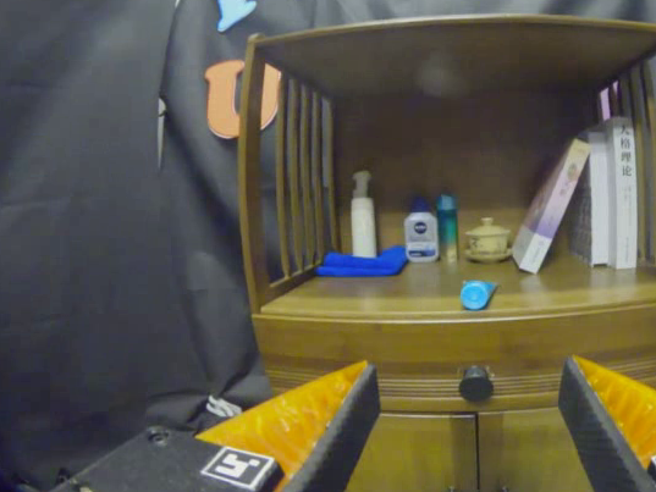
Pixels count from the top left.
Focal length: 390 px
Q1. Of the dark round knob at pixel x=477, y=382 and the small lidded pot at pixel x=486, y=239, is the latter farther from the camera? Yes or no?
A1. Yes

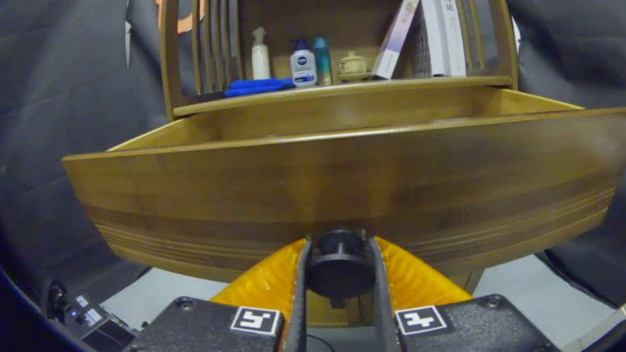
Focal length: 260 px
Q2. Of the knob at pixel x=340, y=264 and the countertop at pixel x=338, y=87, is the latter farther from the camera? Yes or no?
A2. Yes

